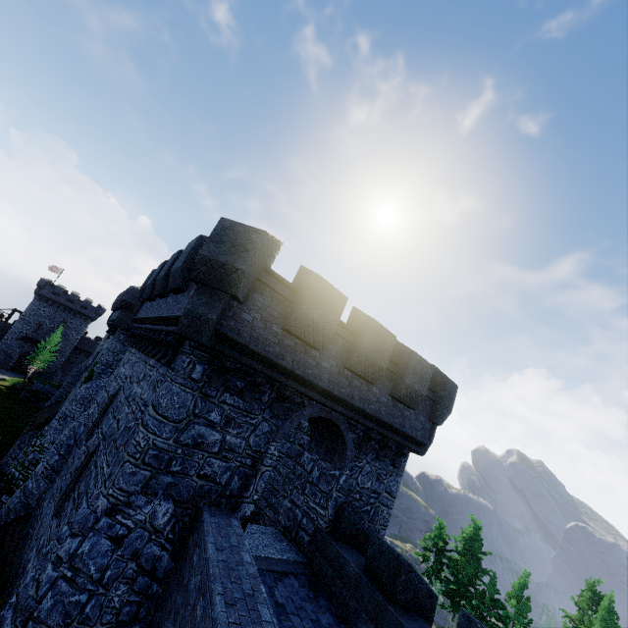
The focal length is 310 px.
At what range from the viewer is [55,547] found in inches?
261

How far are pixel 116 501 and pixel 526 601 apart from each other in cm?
4037

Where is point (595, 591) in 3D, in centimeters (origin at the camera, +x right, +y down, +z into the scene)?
(2949, 2908, 3294)

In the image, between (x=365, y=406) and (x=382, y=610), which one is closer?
(x=382, y=610)

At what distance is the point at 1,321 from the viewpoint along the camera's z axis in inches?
2430

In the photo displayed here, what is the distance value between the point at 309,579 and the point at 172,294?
31.9ft

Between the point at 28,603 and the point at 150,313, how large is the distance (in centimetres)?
863

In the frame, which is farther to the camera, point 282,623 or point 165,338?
point 165,338

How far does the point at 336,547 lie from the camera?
29.5ft

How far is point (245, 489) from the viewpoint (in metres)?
8.48

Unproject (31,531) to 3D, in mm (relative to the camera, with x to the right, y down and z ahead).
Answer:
(-9230, 7111, 10273)

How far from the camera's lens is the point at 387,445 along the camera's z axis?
11422 millimetres

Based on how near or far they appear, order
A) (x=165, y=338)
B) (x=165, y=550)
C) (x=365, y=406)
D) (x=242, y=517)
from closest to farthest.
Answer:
(x=165, y=550), (x=242, y=517), (x=165, y=338), (x=365, y=406)

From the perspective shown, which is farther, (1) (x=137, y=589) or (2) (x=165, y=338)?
(2) (x=165, y=338)

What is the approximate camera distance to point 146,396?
848cm

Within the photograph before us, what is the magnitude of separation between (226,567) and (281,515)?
6.57 m

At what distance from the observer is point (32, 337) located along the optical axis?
59094mm

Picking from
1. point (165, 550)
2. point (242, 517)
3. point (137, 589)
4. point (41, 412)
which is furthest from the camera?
point (41, 412)

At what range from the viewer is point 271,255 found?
28.1ft

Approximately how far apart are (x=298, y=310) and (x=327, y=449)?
587cm

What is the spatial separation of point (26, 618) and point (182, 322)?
6.08 meters

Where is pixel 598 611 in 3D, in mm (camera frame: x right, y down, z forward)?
(28922, 30320, 31969)

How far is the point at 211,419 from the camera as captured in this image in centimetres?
801
